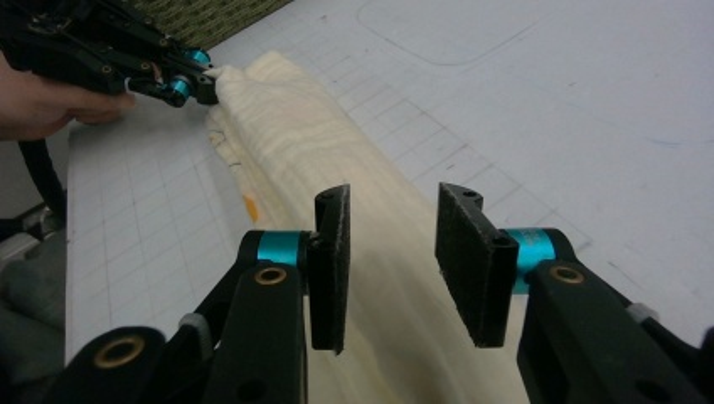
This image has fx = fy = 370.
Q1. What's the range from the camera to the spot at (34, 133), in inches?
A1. 10.7

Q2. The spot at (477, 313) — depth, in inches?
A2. 3.1

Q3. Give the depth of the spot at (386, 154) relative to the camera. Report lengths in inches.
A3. 8.4

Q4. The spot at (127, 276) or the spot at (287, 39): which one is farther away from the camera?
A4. spot at (287, 39)

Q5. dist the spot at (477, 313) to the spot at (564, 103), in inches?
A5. 6.7

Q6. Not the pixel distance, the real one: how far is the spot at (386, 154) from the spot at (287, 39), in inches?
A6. 7.3

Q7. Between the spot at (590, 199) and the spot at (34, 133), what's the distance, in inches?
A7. 14.4

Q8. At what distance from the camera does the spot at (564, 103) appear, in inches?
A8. 7.9

